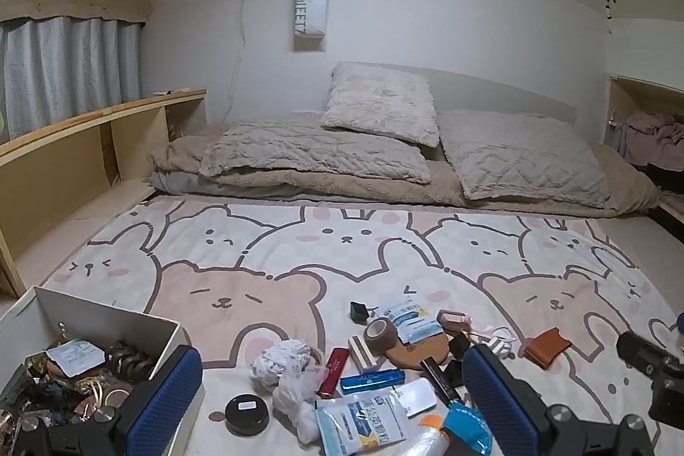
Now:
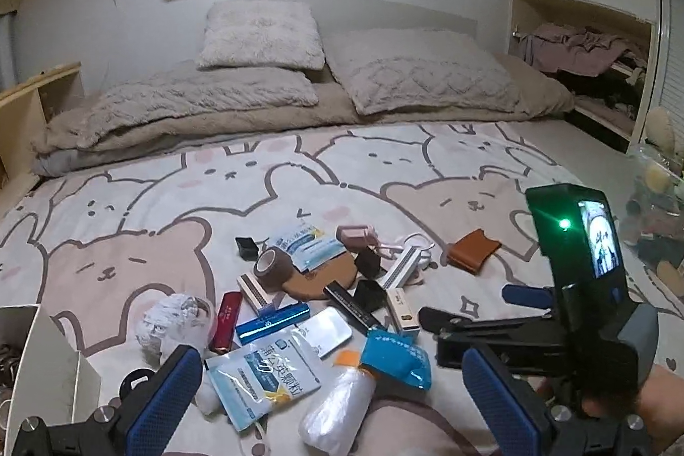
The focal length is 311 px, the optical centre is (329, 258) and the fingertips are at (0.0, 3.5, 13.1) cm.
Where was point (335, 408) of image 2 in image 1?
out of view
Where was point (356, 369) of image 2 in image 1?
[438, 430]
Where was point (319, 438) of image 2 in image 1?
out of view
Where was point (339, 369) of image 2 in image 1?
[424, 428]
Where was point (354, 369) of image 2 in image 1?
[436, 430]
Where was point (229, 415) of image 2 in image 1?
[324, 448]
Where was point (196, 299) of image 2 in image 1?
[311, 348]
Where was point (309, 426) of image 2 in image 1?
out of view
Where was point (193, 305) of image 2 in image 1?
[307, 352]
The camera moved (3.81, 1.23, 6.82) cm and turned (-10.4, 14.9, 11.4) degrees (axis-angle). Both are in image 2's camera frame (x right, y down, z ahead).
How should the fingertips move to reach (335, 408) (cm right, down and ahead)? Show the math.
Match in image 1: out of view, so can't triangulate
Depth ≈ 21.3 cm
Right of the camera ≈ 0.4 cm
Down from the camera ≈ 11.2 cm
From the fingertips = (right, down, depth) − fingertips = (0.4, 11.2, 21.3) − (0.0, 3.5, 13.1) = (0.4, 7.7, 8.2) cm
If I closed now, would that point be between the fingertips? no
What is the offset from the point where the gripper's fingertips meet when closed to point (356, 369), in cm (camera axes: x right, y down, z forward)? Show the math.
Match in image 1: (438, 430)
Lens distortion: too large to triangulate
Depth ≈ 23.9 cm
Right of the camera ≈ 2.2 cm
Down from the camera ≈ 8.9 cm
From the fingertips = (right, down, depth) − fingertips = (2.2, 8.9, 23.9) − (0.0, 3.5, 13.1) = (2.2, 5.4, 10.8) cm
If I closed now, would that point be between the fingertips? no
